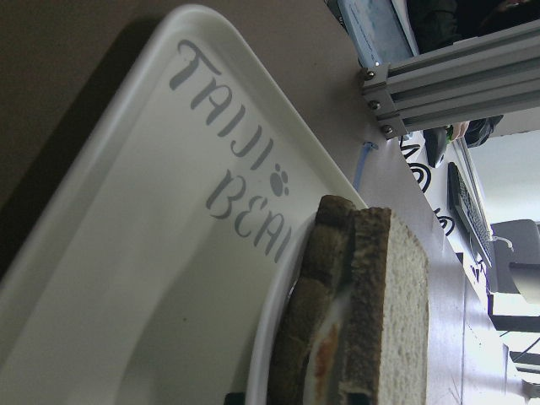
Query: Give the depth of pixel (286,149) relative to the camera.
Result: About 246 millimetres
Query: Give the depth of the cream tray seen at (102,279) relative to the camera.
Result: About 140 millimetres
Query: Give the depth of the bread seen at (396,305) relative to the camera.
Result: About 168 millimetres
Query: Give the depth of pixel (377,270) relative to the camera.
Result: About 161 millimetres
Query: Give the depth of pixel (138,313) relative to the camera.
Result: About 151 millimetres
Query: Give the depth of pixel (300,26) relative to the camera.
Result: About 275 millimetres
